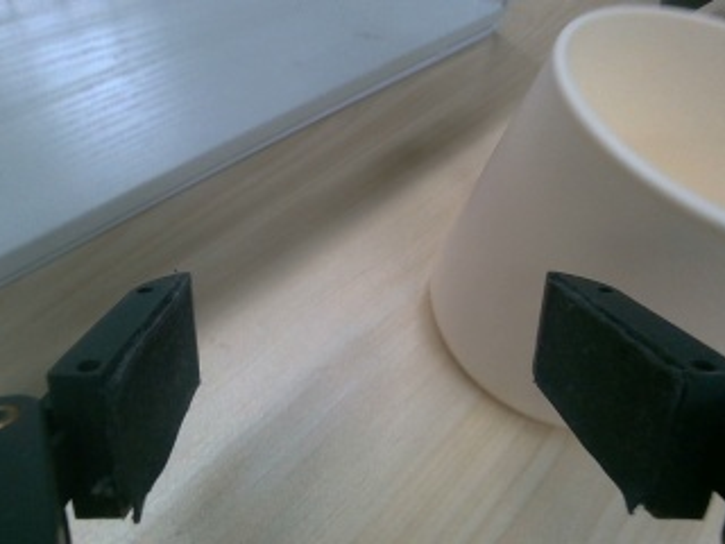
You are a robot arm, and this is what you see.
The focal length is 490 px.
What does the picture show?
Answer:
A close-up of a cream cup-like container on a light wooden surface, with two dark gripper fingers in front.
Would you say the spot at (456,91) sits under 7 inches away from the camera? (yes/no)
Answer:
no
From the camera's point of view, is the spot at (662,66) more than 3 inches away? (yes/no)
Answer:
yes
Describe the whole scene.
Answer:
Two dark gripper fingers reach in from the left and right over a light wood-grain surface. A cream, open-topped container that widens towards its base stands on the right. A pale grey, shiny flat panel fills the upper left.
Q: distance between the cup seen at (633,171) and the spot at (211,325)? Answer in a sentence.
Answer:
It comes to 4.8 inches.
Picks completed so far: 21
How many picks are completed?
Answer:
21 picks
Is the cup seen at (633,171) at a shallower depth than the spot at (186,196)? (yes/no)
Answer:
yes
